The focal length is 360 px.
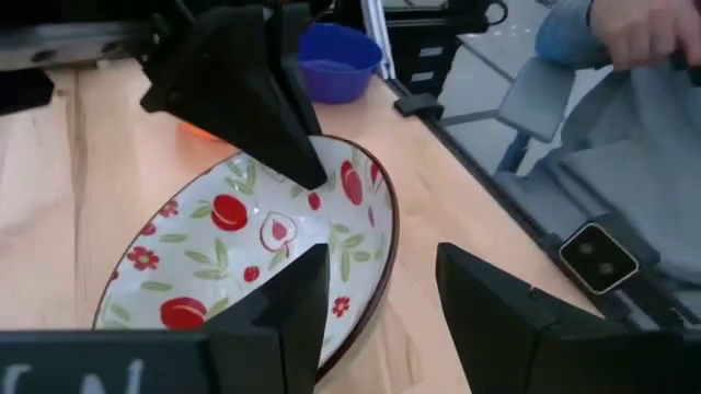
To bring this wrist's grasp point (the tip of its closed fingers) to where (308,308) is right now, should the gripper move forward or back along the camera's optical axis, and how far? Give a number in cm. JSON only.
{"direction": "back", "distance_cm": 3.3}

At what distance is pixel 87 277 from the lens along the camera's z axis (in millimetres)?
230

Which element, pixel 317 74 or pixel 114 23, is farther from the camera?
pixel 317 74

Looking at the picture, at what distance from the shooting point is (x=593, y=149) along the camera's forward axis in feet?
1.87

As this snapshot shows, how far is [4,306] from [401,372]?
242 millimetres

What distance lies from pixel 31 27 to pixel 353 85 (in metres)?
0.32

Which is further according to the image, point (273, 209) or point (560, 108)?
point (560, 108)

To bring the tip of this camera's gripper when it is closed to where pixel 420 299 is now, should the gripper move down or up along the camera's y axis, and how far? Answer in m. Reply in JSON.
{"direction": "down", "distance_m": 0.052}

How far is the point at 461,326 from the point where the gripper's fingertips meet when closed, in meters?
0.03

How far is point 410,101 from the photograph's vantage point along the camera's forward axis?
42.5 cm

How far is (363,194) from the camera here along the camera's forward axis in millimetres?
150

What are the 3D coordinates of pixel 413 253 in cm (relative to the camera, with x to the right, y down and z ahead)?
(4.7, 4.2, 28.1)

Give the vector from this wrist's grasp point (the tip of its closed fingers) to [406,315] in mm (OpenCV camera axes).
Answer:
(27, 60, 134)

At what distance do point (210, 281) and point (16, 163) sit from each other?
245 millimetres

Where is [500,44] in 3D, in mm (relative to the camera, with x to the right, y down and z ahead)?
(958, -1022, 2302)

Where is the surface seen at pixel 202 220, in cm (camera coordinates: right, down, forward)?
(-7.5, 1.0, 17.6)

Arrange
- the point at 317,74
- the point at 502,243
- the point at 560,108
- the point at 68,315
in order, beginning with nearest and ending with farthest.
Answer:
the point at 68,315
the point at 502,243
the point at 317,74
the point at 560,108

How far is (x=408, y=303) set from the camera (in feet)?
0.82

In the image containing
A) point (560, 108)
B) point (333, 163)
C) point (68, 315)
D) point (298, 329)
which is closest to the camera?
point (298, 329)

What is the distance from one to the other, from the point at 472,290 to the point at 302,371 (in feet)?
0.13

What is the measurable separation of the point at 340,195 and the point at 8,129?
0.34 m

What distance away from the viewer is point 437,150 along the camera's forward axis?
381 millimetres

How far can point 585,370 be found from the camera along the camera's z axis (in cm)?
4.7

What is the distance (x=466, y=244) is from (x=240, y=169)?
19.8cm

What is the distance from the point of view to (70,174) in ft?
0.94

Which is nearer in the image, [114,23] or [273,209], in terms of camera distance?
[114,23]

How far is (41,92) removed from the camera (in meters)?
0.12
